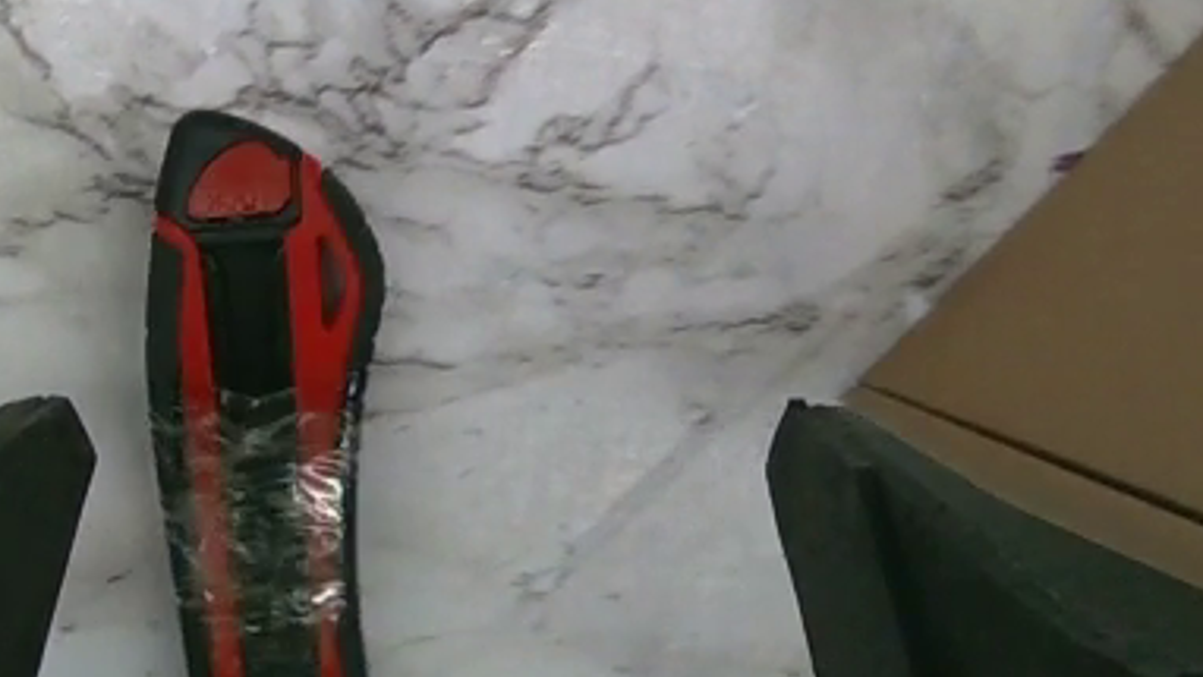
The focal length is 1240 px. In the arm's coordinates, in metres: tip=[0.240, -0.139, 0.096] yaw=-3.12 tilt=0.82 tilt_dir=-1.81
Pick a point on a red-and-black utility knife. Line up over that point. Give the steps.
Red-and-black utility knife: at (266, 259)
Where the gripper would land: (348, 360)
Gap right in the image ≈ -0.014 m
Gap up in the image ≈ 0.017 m
Image right, in the arm's axes = (cos(yaw), sin(yaw)) = (cos(-3.12), sin(-3.12)) = (-1.000, -0.022)
Image up, in the arm's axes = (-sin(yaw), cos(yaw)) = (0.022, -1.000)
Move = gap right · image right + gap up · image up = -0.014 · (-1.000, -0.022) + 0.017 · (0.022, -1.000) = (0.014, -0.017) m
Goal = tip + move = (0.240, -0.139) + (0.014, -0.017) = (0.254, -0.156) m
Distance to move = √(0.014² + (-0.017)²) = 0.022 m
Lined up before moving (within 0.02 m)? 0.022 ≥ 0.02, so no
